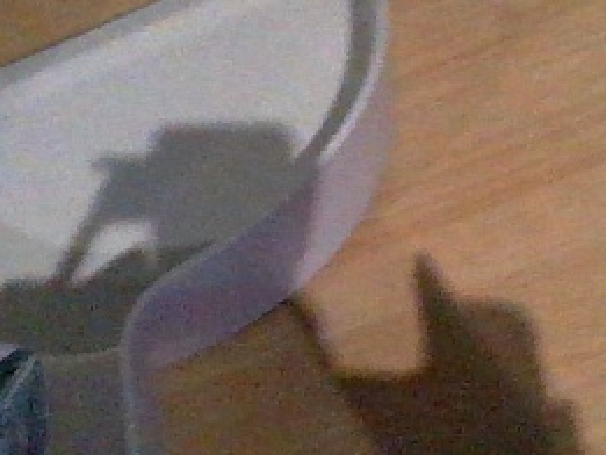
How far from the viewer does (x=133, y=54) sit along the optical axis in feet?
1.191

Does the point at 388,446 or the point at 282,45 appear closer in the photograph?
the point at 388,446

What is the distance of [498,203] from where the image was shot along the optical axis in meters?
0.303

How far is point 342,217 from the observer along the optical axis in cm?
29.7

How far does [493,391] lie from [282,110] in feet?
0.405

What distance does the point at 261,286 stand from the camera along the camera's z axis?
290 millimetres

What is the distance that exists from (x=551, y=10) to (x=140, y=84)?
156 mm

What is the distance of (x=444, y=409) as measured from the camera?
0.914 feet

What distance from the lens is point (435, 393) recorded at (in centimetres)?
28.1

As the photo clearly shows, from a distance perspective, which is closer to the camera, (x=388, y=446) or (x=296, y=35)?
(x=388, y=446)

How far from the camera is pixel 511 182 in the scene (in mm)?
305

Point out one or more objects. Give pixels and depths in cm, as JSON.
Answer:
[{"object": "dustpan", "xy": [126, 163], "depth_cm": 33.9}]

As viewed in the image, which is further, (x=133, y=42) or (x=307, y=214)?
(x=133, y=42)

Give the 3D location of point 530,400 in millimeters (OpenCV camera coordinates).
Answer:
(67, 51, 273)

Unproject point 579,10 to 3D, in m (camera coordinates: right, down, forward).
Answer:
(0.099, -0.078, 0.326)

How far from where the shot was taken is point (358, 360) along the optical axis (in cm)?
29.2

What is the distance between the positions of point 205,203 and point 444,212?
82 mm

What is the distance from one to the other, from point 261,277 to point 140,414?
0.245ft
